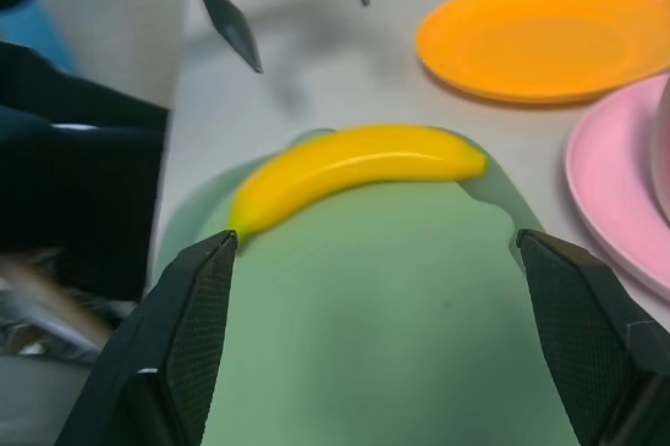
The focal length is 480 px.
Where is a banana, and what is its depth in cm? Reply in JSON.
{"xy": [340, 160], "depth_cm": 29.1}
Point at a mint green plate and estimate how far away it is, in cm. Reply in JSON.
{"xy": [382, 323], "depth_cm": 23.8}
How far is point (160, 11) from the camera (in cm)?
100.5
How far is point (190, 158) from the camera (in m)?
0.383
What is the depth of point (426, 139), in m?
0.287
